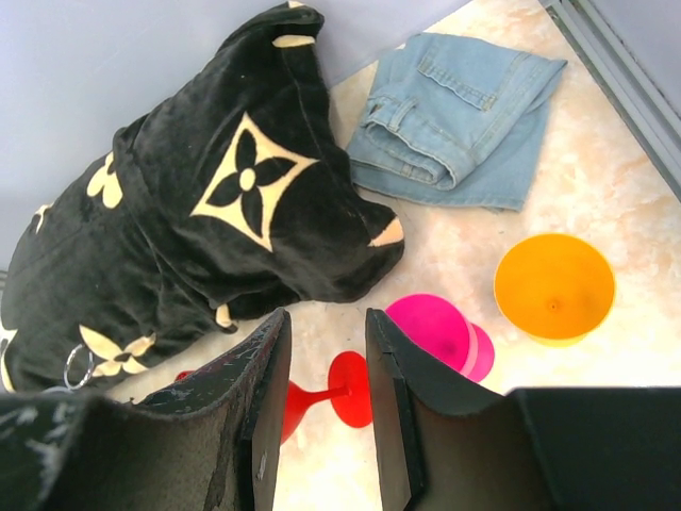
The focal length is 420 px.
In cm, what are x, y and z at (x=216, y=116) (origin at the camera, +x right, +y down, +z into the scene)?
(-14.4, -16.6, 48.3)

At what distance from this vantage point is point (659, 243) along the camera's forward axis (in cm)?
42.8

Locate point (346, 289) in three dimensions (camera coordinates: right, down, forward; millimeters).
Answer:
(7, 36, 502)

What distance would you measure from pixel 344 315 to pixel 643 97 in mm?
440

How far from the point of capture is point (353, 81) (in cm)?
65.2

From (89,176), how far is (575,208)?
621 mm

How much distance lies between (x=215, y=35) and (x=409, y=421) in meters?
0.614

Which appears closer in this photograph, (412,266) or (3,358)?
(412,266)

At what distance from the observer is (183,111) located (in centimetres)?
51.4

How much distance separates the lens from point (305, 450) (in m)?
0.547

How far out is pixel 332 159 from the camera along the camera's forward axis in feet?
1.598

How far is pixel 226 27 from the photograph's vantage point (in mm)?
551

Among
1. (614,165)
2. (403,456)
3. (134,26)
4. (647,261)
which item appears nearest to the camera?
(403,456)

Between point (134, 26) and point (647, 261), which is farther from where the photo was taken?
point (134, 26)

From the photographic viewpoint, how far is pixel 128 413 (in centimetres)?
3.7

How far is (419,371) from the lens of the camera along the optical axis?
8.9 centimetres

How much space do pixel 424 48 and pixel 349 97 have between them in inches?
5.15
